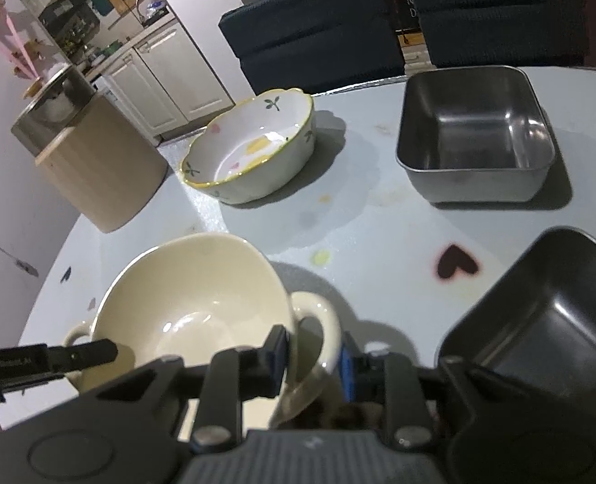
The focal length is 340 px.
How much further from the lens than pixel (373,287) is pixel (204,172), in centimetres? No need to be exact. Leave out the unit.
Answer:
14
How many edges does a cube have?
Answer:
A cube has 12 edges.
Is pixel (506,164) in excess of 50 centimeters from the lens? Yes or no?
Answer:
No
Judge whether the cream bowl seen at (194,306) lies more than 55 centimeters away from the camera. Yes or no?
Answer:
No
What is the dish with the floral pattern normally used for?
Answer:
It is normally used for holding or serving food.
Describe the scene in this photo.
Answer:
A black gripper is at a cream bowl with handles on a pale table. Also on the table are a floral bowl with a wavy rim, metal containers and a tall beige canister. Dark chairs and a kitchen area with white cupboards are in the background.
Checking: how far is pixel (532,13) from my camera right now, in centimetres? No need to be exact. Leave out the unit.
Answer:
43
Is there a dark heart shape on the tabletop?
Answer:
Yes, there is.
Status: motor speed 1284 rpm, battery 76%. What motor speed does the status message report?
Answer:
The reported motor speed is 1284 rpm.
